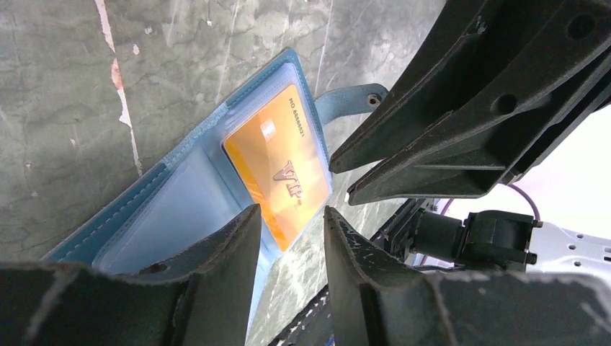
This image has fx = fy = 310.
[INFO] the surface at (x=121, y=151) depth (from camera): 11.5 centimeters
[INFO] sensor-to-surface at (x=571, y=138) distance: 54.1 centimeters
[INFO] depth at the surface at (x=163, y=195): 12.7 centimeters
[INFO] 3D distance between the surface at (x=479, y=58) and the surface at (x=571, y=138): 54.3 centimeters
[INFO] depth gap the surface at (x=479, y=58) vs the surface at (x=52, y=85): 5.9 centimeters
